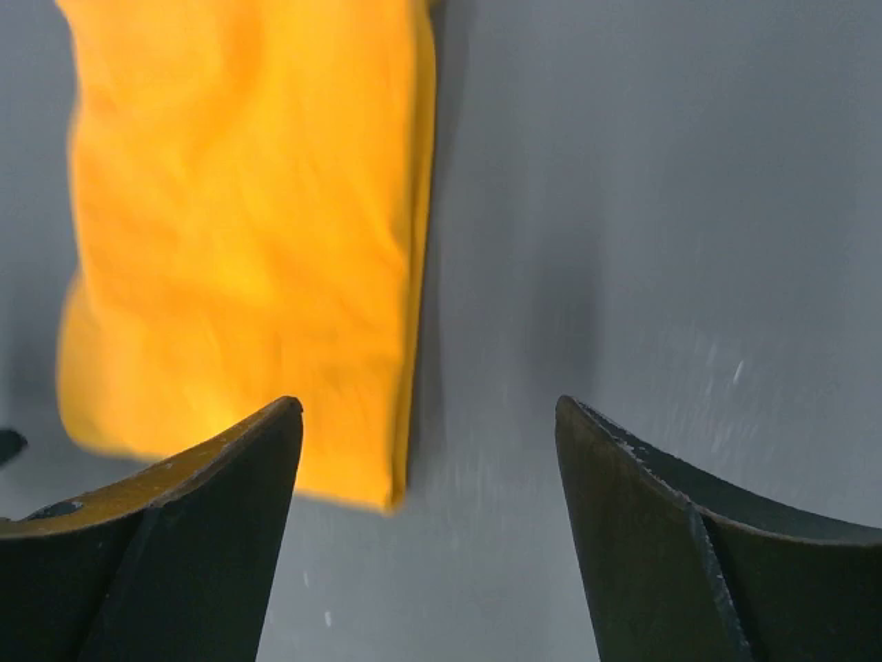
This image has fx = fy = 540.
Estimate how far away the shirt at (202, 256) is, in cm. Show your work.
Real size: about 15.2 cm
Opposite edges: (79, 256), (425, 256)
Size in the image = 425 - 79 = 346 px
Distance = focal length * real size / size in the image = 540 * 15.2 / 346 = 23.7 cm
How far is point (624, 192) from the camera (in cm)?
20.6
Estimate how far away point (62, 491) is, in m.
0.284
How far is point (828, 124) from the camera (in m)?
0.188
